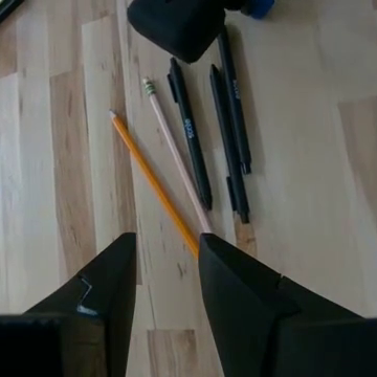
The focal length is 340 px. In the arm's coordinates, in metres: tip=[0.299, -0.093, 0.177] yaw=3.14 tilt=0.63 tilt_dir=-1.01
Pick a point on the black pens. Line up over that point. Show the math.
Black pens: pixel (227, 130)
Where the gripper would land: (238, 249)
Error right in the image ≈ -0.003 m
Error up in the image ≈ 0.102 m
Image right, in the arm's axes = (cos(yaw), sin(yaw)) = (cos(3.14), sin(3.14)) = (-1.000, 0.002)
Image up, in the arm's axes = (-sin(yaw), cos(yaw)) = (-0.002, -1.000)
Move = error right * image right + error up * image up = -0.003 * (-1.000, 0.002) + 0.102 * (-0.002, -1.000) = (0.003, -0.102) m
New position = tip + move = (0.299, -0.093) + (0.003, -0.102) = (0.302, -0.195) m
Distance to move = sqrt(0.003^2 + (-0.102)^2) = 0.102 m
Lined up before the move (within 0.02 m)? 0.102 >= 0.02, so no
